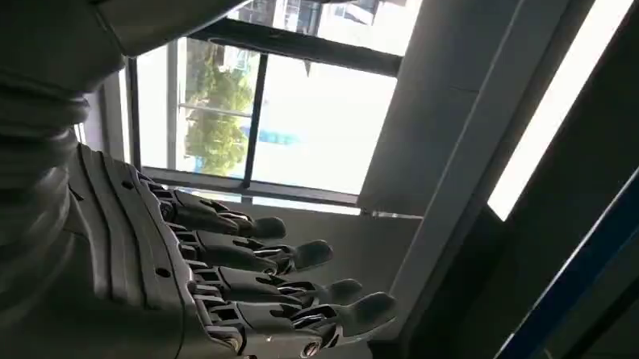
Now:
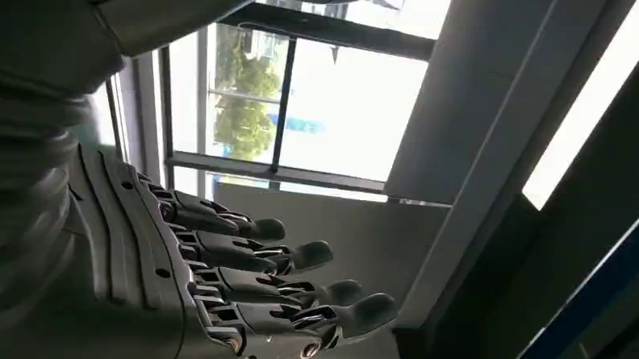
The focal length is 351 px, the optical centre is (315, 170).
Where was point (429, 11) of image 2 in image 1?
[397, 27]
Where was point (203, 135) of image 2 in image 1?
[173, 149]
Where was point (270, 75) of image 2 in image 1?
[243, 87]
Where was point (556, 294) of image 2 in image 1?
[522, 303]
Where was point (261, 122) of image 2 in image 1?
[233, 134]
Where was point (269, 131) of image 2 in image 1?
[242, 143]
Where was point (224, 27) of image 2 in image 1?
[195, 41]
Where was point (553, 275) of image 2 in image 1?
[519, 284]
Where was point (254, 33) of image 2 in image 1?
[226, 46]
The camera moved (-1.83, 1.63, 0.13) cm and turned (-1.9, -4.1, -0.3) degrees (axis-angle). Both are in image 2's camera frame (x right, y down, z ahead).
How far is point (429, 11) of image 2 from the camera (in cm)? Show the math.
Same point in image 1: (397, 27)
Lens distortion: small
Corrected for the turn = (397, 27) rotated by (1.9, 4.1, 0.3) degrees = (426, 11)
Disparity in x = 426 − 429 = -3 px, too small to triangulate
Estimated depth ≈ 269.4 cm
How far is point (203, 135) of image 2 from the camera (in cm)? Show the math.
Same point in image 1: (173, 149)
Lens distortion: small
Corrected for the turn = (173, 149) rotated by (1.9, 4.1, 0.3) degrees = (201, 137)
Disparity in x = 201 − 203 = -2 px, too small to triangulate
Estimated depth ≈ 339.9 cm
